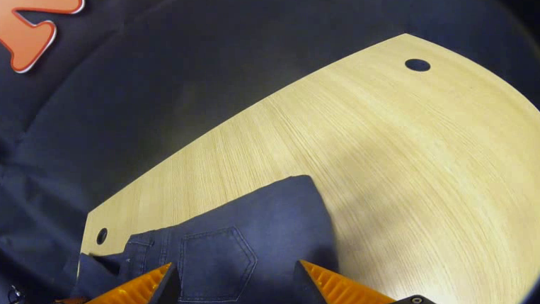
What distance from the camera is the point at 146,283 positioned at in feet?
0.319

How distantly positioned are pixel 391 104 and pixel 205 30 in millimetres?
342

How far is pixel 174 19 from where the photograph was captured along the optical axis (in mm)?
290

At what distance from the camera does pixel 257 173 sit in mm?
379

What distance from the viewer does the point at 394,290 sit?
17.8 cm

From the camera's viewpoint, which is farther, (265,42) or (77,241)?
(77,241)

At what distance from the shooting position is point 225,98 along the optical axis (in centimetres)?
46.2

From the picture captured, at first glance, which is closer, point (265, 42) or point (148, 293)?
point (148, 293)

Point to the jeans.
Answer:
(228, 265)

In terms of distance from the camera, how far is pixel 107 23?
24.0cm

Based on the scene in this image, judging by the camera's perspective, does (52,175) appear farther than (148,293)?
Yes

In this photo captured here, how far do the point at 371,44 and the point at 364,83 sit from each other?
0.167m

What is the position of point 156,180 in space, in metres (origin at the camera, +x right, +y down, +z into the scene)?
(-0.272, 0.075, 0.491)

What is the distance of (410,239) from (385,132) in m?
0.178

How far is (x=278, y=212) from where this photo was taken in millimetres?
282

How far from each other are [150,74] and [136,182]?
1.117 ft

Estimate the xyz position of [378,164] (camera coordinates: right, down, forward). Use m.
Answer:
(0.152, 0.015, 0.291)

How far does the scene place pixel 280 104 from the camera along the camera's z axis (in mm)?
460
